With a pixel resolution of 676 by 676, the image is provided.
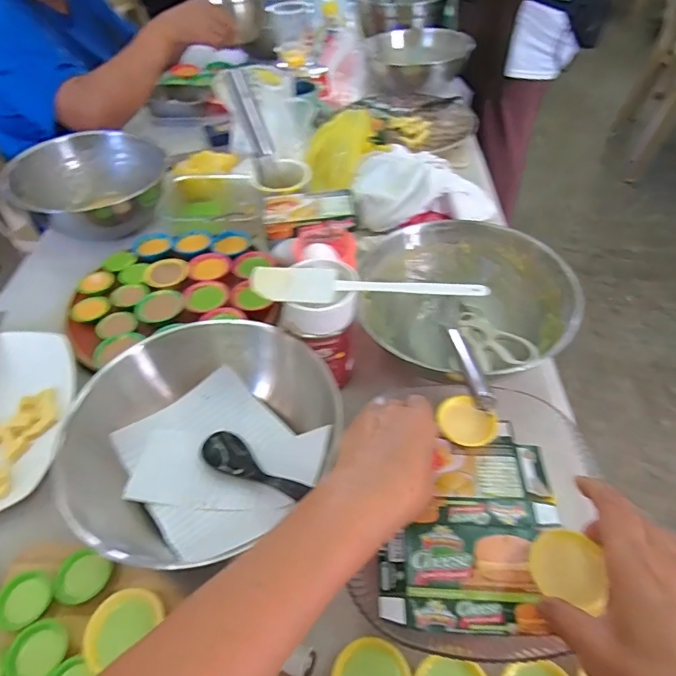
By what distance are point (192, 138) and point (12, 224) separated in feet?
2.59

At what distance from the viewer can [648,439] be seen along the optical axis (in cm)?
126.0

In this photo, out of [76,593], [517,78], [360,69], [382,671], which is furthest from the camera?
[517,78]

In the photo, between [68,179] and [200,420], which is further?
[68,179]

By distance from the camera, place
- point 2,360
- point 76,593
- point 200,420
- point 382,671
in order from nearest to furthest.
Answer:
point 382,671 → point 76,593 → point 200,420 → point 2,360

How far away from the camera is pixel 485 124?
1338mm

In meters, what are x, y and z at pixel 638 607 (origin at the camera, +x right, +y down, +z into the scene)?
(0.163, 0.146, 0.252)

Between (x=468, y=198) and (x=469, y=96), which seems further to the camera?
(x=469, y=96)

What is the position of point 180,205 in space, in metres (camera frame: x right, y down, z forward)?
(-0.271, -0.229, 0.801)

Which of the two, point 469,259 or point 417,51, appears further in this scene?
point 417,51

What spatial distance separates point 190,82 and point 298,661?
1.21 m

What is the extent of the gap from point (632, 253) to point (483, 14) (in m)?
1.14

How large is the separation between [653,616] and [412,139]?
0.84 m

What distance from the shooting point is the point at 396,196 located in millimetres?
713

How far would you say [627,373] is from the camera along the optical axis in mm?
1436

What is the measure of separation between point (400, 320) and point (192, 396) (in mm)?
270

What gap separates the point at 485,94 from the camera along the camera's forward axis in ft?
4.27

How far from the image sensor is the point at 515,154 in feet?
4.57

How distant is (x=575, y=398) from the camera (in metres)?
1.37

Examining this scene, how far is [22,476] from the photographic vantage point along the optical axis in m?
0.45

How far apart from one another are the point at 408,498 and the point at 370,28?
4.083 ft

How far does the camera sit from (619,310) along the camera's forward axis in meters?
1.62

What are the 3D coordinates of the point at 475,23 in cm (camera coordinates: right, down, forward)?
(34.8, -79.2, 117.1)
